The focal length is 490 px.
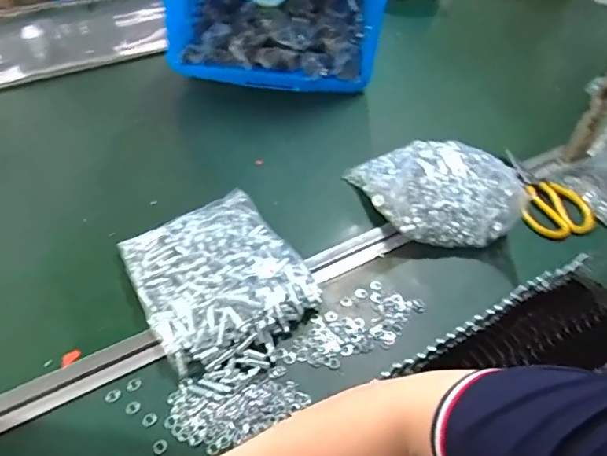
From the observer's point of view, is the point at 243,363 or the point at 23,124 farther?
the point at 23,124

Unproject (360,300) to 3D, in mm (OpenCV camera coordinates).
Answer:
(73, 93, 627)

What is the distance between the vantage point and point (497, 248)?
693mm

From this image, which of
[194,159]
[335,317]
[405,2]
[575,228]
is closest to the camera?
[335,317]

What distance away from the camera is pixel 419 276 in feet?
2.200

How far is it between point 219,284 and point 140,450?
0.640ft

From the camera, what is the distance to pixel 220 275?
60.0 cm

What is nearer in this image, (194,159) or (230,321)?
(230,321)

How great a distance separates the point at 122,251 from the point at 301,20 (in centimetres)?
56.7

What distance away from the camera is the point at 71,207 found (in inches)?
31.73

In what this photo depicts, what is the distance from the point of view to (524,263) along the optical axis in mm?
689

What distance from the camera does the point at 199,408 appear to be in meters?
0.524

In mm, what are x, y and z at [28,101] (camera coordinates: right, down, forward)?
(-523, -240, 935)

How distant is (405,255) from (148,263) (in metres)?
0.341

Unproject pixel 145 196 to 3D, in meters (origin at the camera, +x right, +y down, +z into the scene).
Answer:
(-0.258, -0.051, 0.804)

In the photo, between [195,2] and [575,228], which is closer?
[575,228]

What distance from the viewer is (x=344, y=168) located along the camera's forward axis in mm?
781

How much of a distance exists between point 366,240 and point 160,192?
0.350 meters

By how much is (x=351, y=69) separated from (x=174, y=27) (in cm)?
33.7

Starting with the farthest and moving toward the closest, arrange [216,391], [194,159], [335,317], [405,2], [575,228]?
[405,2]
[194,159]
[575,228]
[335,317]
[216,391]

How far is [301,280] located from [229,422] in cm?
18.6

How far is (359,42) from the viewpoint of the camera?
3.060 ft

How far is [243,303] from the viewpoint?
575 millimetres
